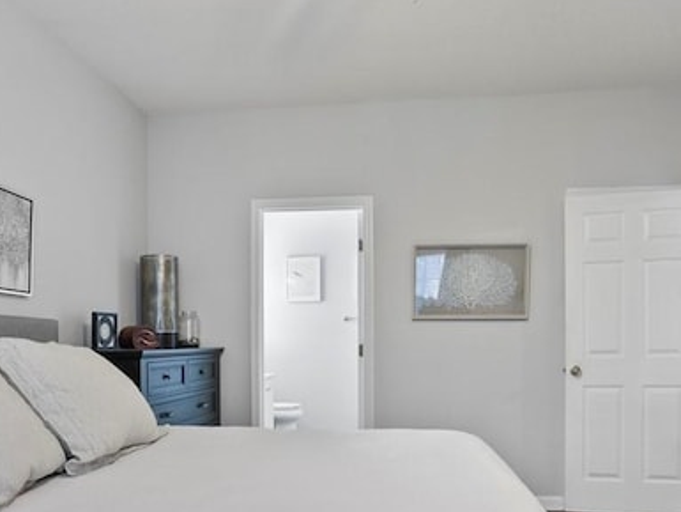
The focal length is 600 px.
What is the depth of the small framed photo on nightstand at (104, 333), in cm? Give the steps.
Endpoints: (104, 311), (104, 349)
Physical span ~ 20.4 cm
Span in pixels = 349 - 311 = 38 px
Distance = focal length * physical span / span in pixels = 600 * 20.4 / 38 = 322.1 cm
